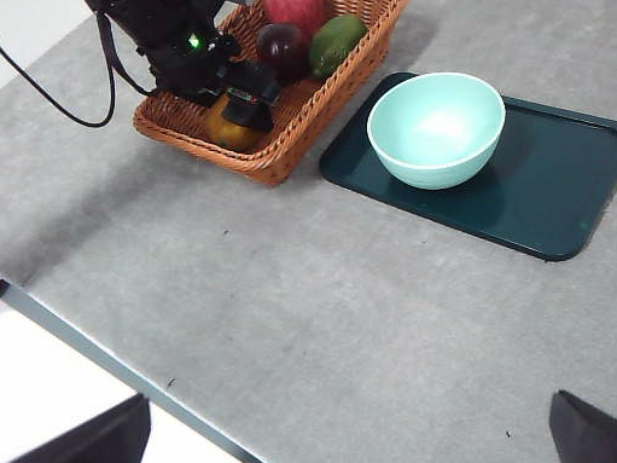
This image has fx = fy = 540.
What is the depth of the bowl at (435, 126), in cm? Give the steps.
Real size: about 12.2 cm
Opposite edges: (384, 164), (496, 90)
Size in pixels = sqrt((496 - 384)^2 + (164 - 90)^2) = 134 px
Distance from the camera = focal length * real size / size in pixels = 540 * 12.2 / 134 = 49.2 cm
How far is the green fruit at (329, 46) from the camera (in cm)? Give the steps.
Real size: about 7.4 cm
Opposite edges: (310, 68), (357, 17)
Size in pixels = sqrt((357 - 310)^2 + (68 - 17)^2) = 69 px
Distance from the camera = focal length * real size / size in pixels = 540 * 7.4 / 69 = 57.9 cm
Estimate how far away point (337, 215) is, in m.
0.521
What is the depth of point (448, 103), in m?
0.522
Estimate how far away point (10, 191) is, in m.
0.634
